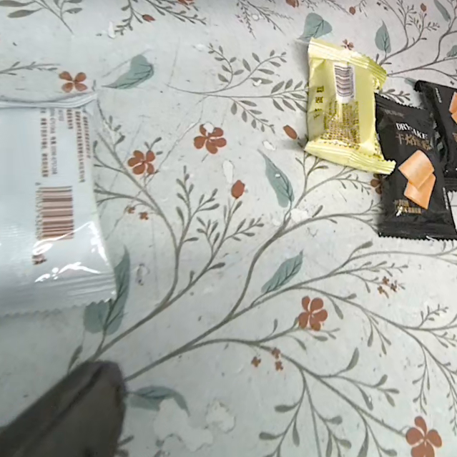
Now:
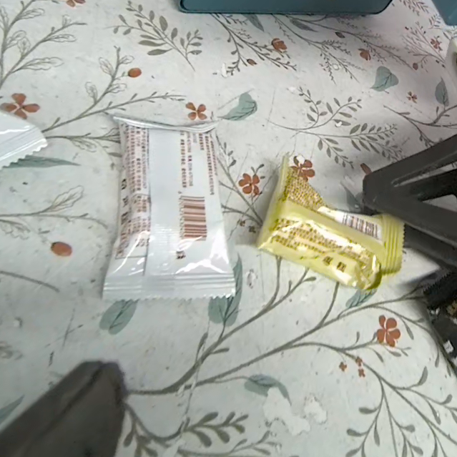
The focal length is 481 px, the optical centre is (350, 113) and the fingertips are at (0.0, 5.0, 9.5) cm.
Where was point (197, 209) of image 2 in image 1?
[61, 201]
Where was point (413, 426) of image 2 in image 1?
[339, 417]
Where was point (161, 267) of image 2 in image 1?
[13, 276]
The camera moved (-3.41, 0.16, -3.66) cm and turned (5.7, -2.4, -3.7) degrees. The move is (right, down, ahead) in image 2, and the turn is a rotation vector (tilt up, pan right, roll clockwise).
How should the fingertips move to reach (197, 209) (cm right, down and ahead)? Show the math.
Match in image 1: (61, 201)
Lens distortion: small
With the camera's turn undone = (61, 201) rotated by (-5.7, 2.4, 3.7) degrees = (75, 230)
Disparity in x = 75 - 197 = -122 px
Pixels from centre = 75 - 350 = -275 px
Depth = (focal length · move right - pixels from centre · move ahead) / disparity = (481 · (-3.41) - (-275) · (-3.66)) / (-122) = (-1640.21 - 1006.5) / (-122) = -2646.71 / (-122) = 21.7 cm
Right of the camera ≈ -6.9 cm
Down from the camera ≈ 4.1 cm
From the fingertips = (right, down, depth) - fingertips = (-6.9, 4.1, 21.7) - (0.0, 5.0, 9.5) = (-6.9, -0.9, 12.2) cm
Is that point where the fingertips would close? no
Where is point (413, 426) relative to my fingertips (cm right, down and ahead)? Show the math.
Match in image 1: (339, 417)
Lens distortion: small
With the camera's turn undone = (339, 417) rotated by (-5.7, 2.4, 3.7) degrees = (336, 488)
Disparity in x = 336 - 413 = -77 px
Pixels from centre = 336 - 350 = -14 px
Depth = (focal length · move right - pixels from centre · move ahead) / disparity = (481 · (-3.41) - (-14) · (-3.66)) / (-77) = (-1640.21 - 51.24) / (-77) = -1691.45 / (-77) = 22.0 cm
Right of the camera ≈ 2.9 cm
Down from the camera ≈ 13.5 cm
From the fingertips = (right, down, depth) - fingertips = (2.9, 13.5, 22.0) - (0.0, 5.0, 9.5) = (2.9, 8.5, 12.5) cm
Is that point where the fingertips would close? no
